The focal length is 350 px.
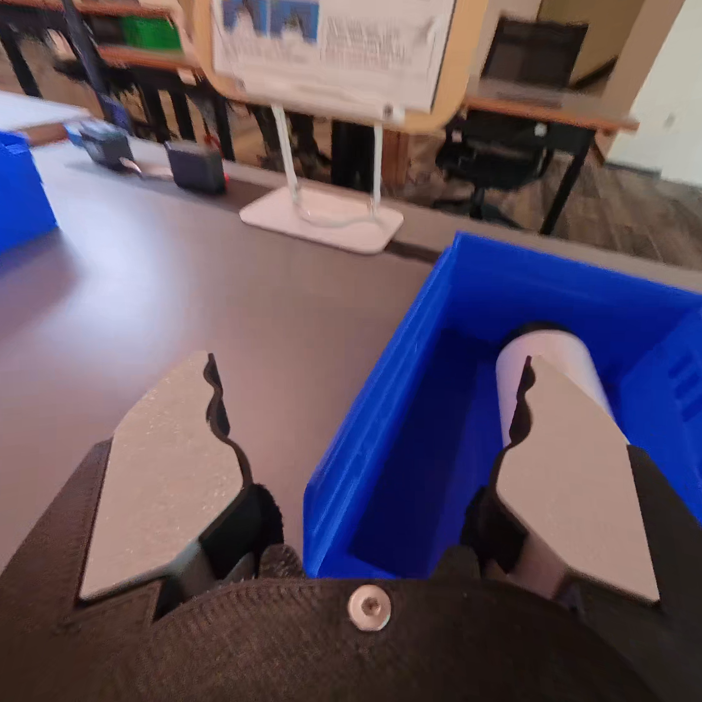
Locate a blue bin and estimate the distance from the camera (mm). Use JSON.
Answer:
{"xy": [539, 275], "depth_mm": 312}

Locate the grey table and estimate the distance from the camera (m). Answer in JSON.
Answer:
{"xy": [178, 288], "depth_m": 0.405}

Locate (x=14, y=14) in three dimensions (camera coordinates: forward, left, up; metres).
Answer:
(1.968, 1.697, 1.702)

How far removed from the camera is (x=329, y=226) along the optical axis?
1.776 ft

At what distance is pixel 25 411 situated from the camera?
0.276m

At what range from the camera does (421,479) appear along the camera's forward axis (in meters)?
0.249

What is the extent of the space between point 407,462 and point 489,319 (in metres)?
0.182

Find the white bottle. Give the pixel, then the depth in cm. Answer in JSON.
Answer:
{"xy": [539, 345], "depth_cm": 26.0}

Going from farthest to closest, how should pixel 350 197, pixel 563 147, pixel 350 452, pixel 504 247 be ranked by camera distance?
pixel 563 147 > pixel 350 197 > pixel 504 247 > pixel 350 452

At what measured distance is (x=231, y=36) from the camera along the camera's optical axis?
44.8cm

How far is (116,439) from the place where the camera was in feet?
0.277

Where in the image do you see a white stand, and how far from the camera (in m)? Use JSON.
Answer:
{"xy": [323, 216], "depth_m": 0.554}

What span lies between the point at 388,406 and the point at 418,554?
9.4 cm

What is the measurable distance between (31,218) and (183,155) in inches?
9.06

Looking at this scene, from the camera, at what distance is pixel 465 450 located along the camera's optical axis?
0.878 feet

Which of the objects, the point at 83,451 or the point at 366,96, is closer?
the point at 83,451

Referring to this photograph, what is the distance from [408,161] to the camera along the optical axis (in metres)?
2.605

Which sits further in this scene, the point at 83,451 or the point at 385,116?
the point at 385,116

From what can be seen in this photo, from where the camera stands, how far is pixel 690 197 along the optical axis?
123.14 inches

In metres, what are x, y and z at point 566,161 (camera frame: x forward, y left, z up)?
(3.724, -2.333, 2.018)

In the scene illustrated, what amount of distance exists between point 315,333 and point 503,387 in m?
0.189
